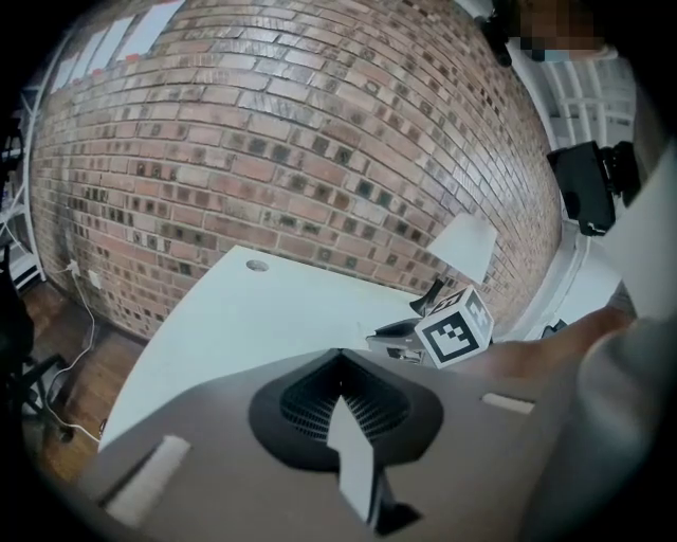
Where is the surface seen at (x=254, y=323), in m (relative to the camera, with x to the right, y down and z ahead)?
(-0.131, 0.088, 0.233)

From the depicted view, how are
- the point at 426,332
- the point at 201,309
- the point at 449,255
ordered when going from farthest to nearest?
the point at 449,255, the point at 201,309, the point at 426,332

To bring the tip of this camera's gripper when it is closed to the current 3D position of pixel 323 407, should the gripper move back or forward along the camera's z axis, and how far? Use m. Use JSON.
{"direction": "back", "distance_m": 0.034}

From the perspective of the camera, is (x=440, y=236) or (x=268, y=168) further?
(x=440, y=236)

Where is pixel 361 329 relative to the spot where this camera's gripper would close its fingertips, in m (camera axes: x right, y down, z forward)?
(0.045, 0.077, 0.215)

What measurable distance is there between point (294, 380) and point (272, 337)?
19.0cm

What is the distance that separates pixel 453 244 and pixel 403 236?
0.181 meters

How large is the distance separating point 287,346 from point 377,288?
409 millimetres

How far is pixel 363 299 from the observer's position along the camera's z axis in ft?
1.477

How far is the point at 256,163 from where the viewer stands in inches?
13.96

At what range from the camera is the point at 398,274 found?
62.2 centimetres

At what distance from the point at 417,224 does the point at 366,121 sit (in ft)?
1.249

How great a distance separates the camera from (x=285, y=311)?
286 millimetres

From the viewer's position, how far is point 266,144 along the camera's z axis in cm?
33.7

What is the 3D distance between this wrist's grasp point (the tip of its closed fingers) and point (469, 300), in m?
0.155

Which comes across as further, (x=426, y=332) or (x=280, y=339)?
(x=280, y=339)

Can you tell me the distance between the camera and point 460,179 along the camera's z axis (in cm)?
48.4

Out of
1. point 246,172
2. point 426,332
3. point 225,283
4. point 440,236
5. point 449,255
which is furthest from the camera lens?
point 440,236

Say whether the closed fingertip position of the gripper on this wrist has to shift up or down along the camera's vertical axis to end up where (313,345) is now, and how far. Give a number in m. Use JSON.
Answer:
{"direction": "down", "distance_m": 0.071}

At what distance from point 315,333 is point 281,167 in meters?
0.416

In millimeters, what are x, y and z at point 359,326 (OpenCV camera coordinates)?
(50, 125, 332)

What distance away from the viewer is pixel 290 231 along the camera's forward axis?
0.460m

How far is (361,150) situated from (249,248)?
0.439 metres

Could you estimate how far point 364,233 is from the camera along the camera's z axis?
51.2 centimetres

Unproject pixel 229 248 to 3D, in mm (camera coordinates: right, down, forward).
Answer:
(-330, -64, 437)

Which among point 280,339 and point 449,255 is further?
point 449,255

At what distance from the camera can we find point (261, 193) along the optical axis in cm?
39.4
